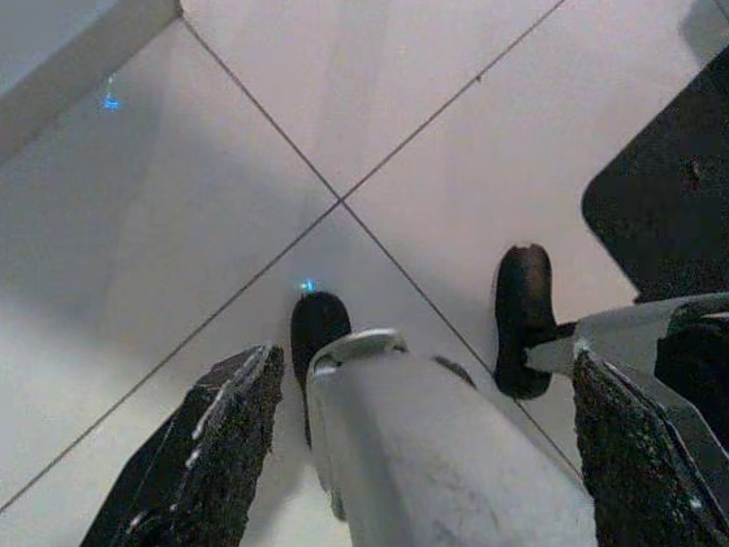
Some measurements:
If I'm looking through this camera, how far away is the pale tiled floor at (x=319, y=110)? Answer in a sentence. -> I'd estimate 632 mm.
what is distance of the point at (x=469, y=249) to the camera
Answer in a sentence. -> That's 678 mm.
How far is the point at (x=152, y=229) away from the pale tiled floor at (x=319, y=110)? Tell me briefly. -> Approximately 239 mm.
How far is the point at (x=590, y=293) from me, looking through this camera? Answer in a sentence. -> I'd estimate 719 mm.
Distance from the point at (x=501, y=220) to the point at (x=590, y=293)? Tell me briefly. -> 162 mm or so.
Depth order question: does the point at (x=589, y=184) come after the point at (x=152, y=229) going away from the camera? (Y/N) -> Y
